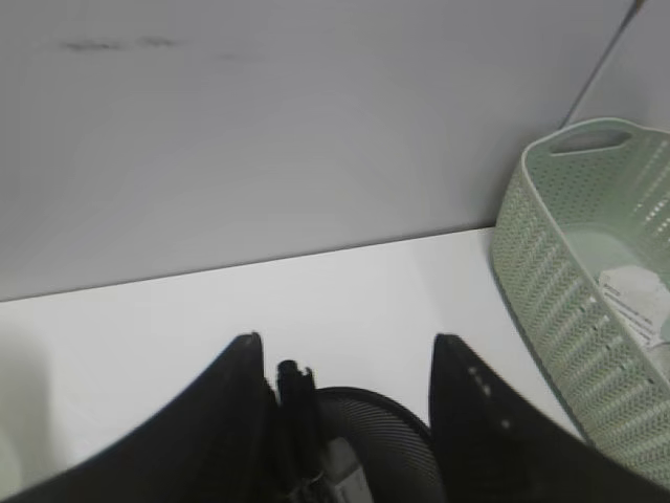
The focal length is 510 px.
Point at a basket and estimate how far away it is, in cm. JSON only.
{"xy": [584, 210], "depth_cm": 39.3}
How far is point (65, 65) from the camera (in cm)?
20.5
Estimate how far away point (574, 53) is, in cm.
28.5
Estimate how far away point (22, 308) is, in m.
0.300
